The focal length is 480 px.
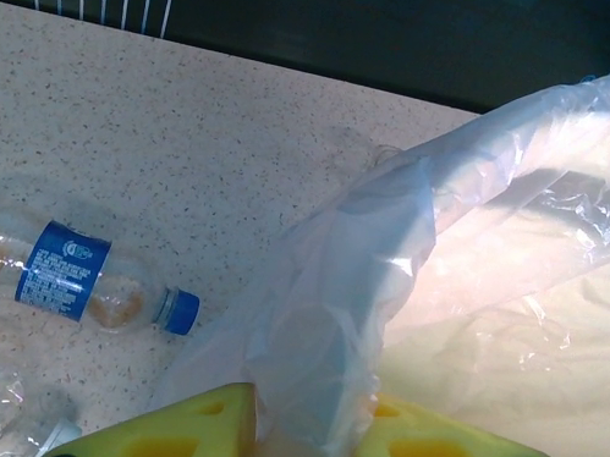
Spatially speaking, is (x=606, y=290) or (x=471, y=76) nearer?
(x=606, y=290)

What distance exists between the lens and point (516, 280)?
0.720 ft

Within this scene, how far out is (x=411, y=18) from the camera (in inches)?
18.79

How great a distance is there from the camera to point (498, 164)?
0.382 ft

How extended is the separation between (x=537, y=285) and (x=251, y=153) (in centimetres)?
29.3

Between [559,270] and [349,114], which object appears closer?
[559,270]

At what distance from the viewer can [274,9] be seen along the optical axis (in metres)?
0.45

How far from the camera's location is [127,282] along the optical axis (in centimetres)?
30.9

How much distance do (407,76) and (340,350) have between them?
527 mm

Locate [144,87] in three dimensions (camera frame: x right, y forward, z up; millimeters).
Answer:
(-146, 428, 128)

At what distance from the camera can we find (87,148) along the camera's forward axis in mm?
382

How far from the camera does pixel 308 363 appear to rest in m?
0.08

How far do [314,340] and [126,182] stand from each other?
1.126 ft

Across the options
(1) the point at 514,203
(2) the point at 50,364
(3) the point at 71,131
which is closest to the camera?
(1) the point at 514,203

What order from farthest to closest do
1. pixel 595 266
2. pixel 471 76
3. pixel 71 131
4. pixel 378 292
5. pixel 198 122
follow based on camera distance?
pixel 471 76 → pixel 198 122 → pixel 71 131 → pixel 595 266 → pixel 378 292

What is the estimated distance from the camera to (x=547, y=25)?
50.6 centimetres

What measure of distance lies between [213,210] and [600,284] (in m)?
0.29

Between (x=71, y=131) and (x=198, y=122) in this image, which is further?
(x=198, y=122)

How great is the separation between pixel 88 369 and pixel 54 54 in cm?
27.0

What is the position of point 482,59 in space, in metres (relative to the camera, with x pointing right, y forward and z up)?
(0.198, 0.541, 0.190)

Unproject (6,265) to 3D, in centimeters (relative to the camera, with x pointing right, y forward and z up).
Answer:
(-18.0, 27.8, -2.3)

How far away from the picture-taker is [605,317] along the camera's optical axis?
23.4 centimetres

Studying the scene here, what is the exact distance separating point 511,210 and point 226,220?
0.899ft
